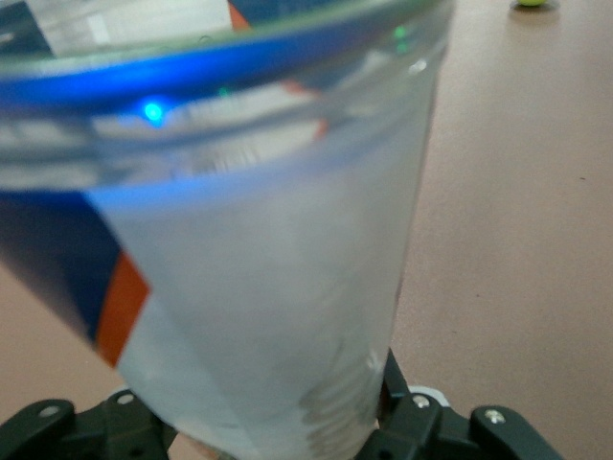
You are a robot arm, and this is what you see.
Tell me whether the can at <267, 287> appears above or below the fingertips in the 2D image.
above
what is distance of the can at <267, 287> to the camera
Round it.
0.08 metres
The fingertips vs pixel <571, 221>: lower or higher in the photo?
lower
